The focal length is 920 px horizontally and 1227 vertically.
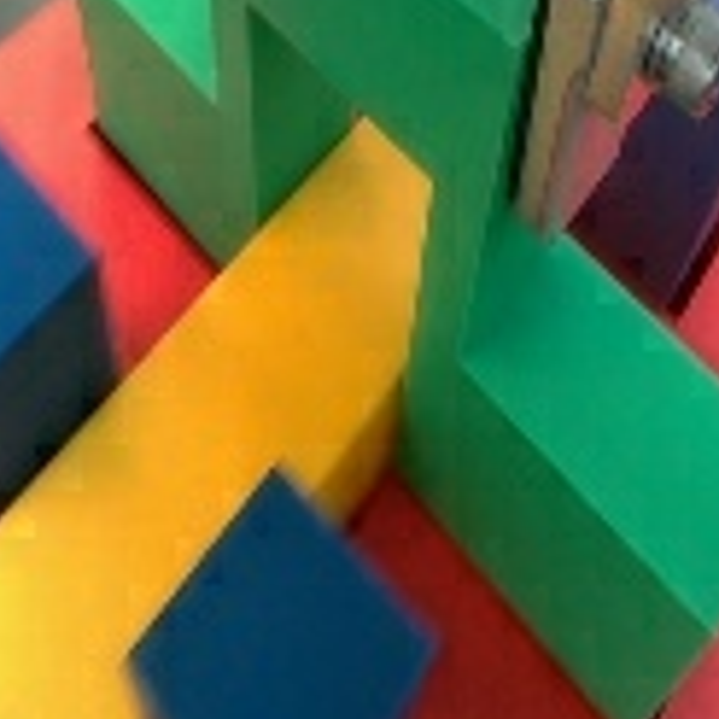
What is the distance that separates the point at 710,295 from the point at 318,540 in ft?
0.433

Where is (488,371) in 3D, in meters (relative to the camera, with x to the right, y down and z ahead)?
(0.021, 0.001, 0.149)

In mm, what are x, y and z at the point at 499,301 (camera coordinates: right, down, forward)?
(23, -7, 150)

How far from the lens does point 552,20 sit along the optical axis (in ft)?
0.334

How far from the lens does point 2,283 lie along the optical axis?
0.470 ft

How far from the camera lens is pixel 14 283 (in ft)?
0.471

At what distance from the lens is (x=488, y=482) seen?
0.162m

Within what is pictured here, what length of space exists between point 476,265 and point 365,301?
0.164 ft

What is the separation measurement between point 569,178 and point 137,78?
0.340 ft

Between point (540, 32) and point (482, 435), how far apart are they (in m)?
0.060

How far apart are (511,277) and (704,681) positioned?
8.1cm

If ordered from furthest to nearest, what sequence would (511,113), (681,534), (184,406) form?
(184,406), (681,534), (511,113)

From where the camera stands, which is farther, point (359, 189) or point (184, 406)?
point (359, 189)

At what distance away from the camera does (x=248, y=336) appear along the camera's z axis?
17.5 cm

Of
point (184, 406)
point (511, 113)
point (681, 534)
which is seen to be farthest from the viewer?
point (184, 406)

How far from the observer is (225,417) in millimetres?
168

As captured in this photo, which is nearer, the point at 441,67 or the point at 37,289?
the point at 441,67

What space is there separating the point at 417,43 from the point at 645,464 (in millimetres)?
63

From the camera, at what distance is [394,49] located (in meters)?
0.121

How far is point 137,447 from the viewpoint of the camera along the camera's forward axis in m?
0.164

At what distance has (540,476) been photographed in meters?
0.148

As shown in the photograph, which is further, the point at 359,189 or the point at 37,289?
the point at 359,189

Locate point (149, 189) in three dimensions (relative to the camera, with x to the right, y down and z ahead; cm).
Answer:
(-5.1, -3.1, 22.0)
